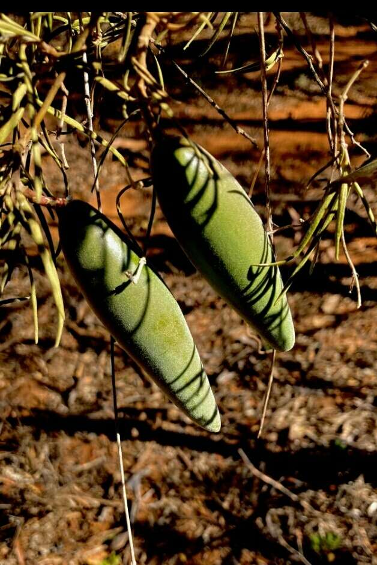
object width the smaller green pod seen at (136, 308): 2.3 cm
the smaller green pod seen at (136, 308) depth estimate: 26.5 cm
